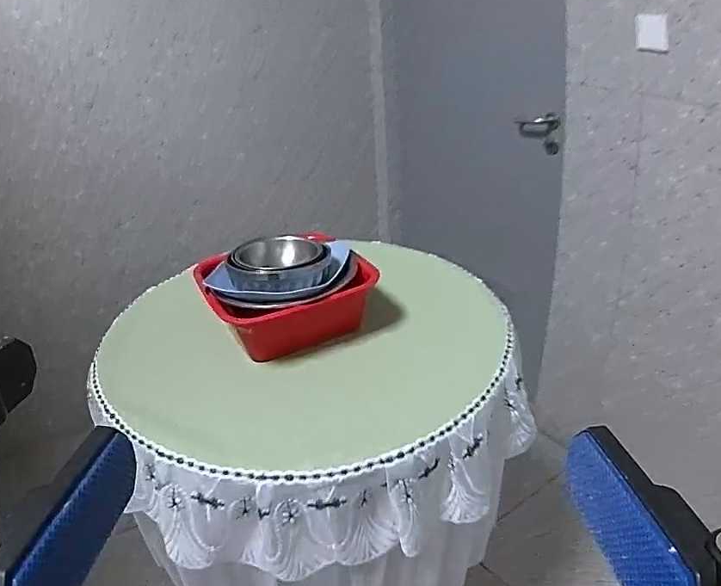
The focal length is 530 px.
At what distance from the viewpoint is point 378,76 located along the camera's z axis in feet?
6.649

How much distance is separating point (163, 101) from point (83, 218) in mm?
477

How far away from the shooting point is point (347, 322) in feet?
2.215

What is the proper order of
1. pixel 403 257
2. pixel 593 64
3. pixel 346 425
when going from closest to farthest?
1. pixel 346 425
2. pixel 403 257
3. pixel 593 64

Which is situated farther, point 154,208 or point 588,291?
point 154,208

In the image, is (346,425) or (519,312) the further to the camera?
(519,312)

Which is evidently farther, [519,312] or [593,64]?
[519,312]

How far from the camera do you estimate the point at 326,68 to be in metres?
1.887

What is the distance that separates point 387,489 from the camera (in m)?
0.508

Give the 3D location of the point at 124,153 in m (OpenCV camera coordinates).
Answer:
(-0.785, -0.461, 1.597)

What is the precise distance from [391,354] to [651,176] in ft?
3.021

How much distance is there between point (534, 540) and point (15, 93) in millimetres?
2072

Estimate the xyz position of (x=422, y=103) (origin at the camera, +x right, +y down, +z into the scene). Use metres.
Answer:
(0.241, -0.722, 1.929)

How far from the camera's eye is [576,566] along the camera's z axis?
124.2cm

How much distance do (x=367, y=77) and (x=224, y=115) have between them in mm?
616

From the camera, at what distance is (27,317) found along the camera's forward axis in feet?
5.206

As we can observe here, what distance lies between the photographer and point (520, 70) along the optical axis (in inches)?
57.23

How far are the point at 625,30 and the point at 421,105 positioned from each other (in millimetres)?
973

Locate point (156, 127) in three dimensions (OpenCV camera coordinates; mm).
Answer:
(-685, -552, 1625)

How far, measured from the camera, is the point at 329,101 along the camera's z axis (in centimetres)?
194.3

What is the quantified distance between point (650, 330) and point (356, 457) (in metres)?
1.105

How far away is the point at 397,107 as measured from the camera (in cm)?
207.1

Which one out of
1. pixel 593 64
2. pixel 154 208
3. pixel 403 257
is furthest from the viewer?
pixel 154 208
